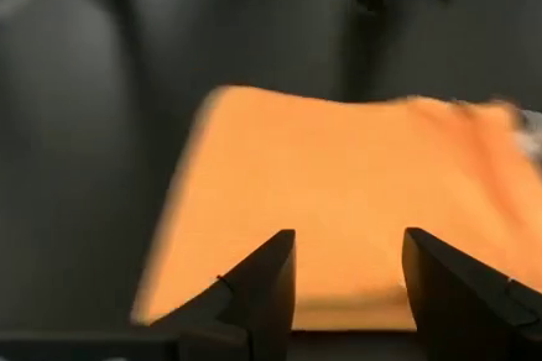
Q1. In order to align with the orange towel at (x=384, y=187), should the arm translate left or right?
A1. Looks like right.

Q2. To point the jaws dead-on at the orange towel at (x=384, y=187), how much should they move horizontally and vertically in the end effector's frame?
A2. Move 2.9cm to the right and 2.8cm down.

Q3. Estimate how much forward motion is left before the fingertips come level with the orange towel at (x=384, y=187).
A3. 10.9cm or so.

